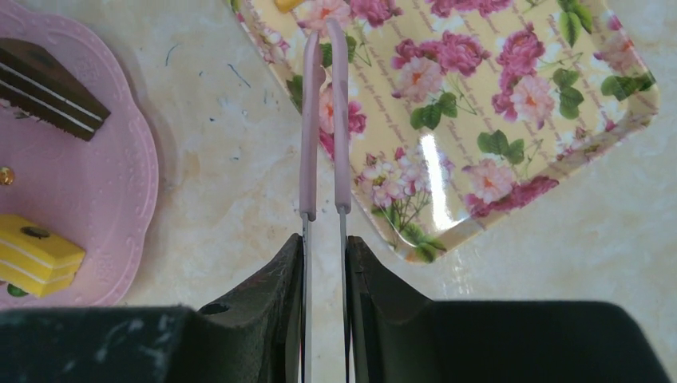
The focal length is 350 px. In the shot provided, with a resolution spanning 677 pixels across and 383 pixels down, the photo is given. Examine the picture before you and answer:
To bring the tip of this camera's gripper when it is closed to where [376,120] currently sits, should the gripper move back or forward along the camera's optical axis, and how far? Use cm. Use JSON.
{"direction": "forward", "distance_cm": 10.4}

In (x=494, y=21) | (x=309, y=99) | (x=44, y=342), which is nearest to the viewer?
(x=44, y=342)

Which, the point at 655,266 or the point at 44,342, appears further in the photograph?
the point at 655,266

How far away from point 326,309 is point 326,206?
80mm

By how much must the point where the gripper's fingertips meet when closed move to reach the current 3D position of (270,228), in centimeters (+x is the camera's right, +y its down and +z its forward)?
(-4.8, 0.6, 11.5)

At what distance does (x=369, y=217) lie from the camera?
0.851 ft

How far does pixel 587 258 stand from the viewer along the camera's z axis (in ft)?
0.842

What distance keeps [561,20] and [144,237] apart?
34.1cm

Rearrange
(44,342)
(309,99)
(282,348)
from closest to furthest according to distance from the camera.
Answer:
(44,342) → (282,348) → (309,99)

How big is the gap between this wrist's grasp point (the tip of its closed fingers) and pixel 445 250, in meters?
0.125

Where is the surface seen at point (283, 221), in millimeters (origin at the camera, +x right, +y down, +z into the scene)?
(-42, 21, 263)

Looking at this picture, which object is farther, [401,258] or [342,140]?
[401,258]

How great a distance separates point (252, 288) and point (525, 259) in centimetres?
23.7

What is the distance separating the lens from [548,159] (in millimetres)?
251

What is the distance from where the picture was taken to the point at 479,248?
0.259 m

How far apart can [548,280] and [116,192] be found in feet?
1.103

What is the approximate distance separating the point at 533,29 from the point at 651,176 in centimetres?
13.9

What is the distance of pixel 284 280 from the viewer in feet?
0.310

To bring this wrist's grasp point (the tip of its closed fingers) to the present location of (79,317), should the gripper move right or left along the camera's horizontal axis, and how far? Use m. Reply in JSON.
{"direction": "left", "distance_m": 0.021}

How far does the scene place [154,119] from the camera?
0.263m

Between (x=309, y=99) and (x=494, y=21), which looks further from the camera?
(x=494, y=21)

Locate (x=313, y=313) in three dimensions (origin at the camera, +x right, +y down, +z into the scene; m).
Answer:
(-0.020, 0.092, 0.266)

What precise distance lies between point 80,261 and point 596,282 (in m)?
0.396

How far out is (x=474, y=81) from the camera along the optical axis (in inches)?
9.76

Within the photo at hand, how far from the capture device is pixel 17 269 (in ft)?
0.795

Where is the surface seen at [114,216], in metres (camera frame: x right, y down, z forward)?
(-0.173, 0.018, 0.264)

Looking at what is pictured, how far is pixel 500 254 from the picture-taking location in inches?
10.20
